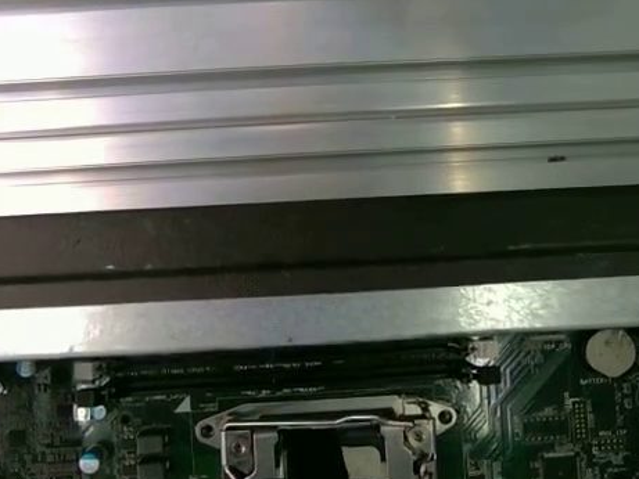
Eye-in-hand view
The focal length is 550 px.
Pixel (602, 152) vs pixel (171, 339): is the first one farther from the camera?
Options: No | Yes
Yes

Pixel (133, 132) or pixel (326, 238), farther from camera?
Options: pixel (133, 132) | pixel (326, 238)
pixel (133, 132)

Roughly how far is pixel (563, 40) from pixel (171, 339) in the actual scene?
Options: 0.48 m | 0.14 m | 0.26 m
0.26 m

the depth at pixel (168, 440)?
Options: 0.21 m | 0.10 m | 0.04 m
0.21 m

Tell me the distance from the viewpoint to pixel (563, 40).
Options: 0.26 m | 0.11 m | 0.17 m
0.26 m

